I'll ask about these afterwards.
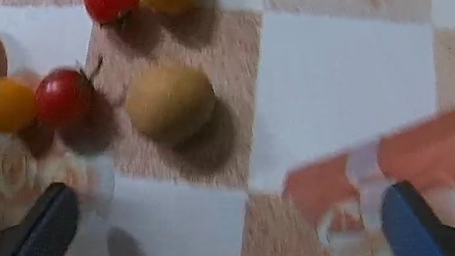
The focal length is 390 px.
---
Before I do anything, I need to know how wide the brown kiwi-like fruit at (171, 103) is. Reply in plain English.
In reality, the brown kiwi-like fruit at (171, 103) is 0.028 meters wide.
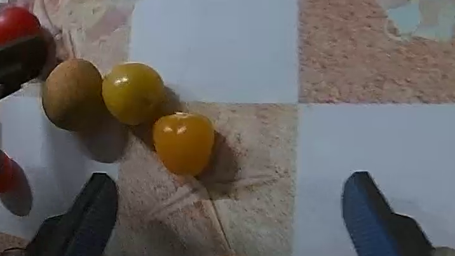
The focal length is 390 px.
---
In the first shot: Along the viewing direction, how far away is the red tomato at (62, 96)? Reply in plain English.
From the look of it, the red tomato at (62, 96) is 0.124 meters from the camera.
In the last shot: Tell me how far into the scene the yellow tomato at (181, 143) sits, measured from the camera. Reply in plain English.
Measured from the camera, the yellow tomato at (181, 143) is 0.124 meters away.
